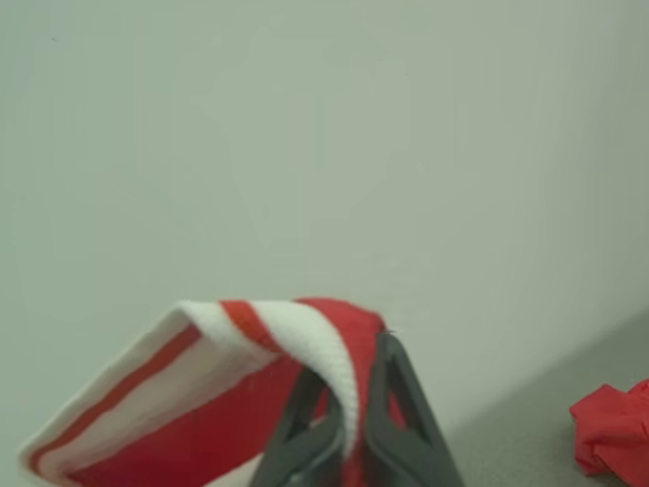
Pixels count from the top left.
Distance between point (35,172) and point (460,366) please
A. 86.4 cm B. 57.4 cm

B

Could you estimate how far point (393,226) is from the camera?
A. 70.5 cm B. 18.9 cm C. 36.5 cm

A

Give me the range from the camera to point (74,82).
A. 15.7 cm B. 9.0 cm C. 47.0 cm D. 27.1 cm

C

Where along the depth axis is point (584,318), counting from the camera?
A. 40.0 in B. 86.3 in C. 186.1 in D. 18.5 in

A

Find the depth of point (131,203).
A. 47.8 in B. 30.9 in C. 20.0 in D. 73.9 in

C

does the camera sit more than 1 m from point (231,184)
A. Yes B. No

B

